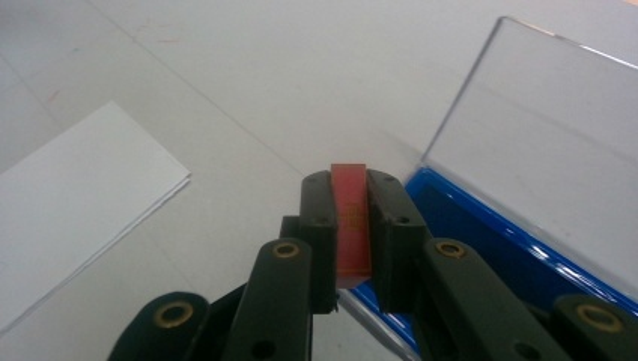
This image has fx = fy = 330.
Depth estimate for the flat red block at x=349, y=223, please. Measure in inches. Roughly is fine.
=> 4 inches
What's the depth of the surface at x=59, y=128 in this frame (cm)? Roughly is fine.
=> 25 centimeters
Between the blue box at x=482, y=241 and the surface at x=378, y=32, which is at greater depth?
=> the surface at x=378, y=32
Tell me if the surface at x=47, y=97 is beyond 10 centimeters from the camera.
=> yes
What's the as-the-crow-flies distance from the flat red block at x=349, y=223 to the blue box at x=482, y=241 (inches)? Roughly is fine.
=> 4 inches
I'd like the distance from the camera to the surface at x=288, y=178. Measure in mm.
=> 210 millimeters
